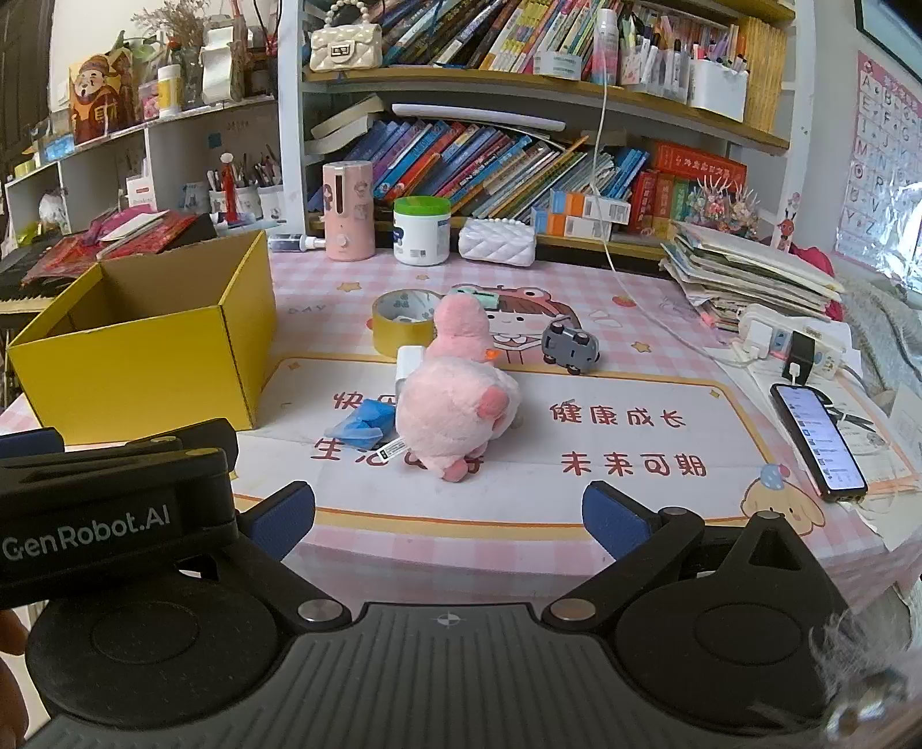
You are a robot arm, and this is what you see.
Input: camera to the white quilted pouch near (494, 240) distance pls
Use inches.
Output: Roughly 26.0 in.
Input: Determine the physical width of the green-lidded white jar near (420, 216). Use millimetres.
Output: 88 mm or so.
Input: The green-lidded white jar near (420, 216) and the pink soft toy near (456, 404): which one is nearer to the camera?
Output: Going with the pink soft toy.
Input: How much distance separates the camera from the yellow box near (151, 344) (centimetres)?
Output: Estimated at 27.6 cm.
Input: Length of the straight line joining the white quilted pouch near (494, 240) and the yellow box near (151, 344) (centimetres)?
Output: My estimate is 52.8 cm.
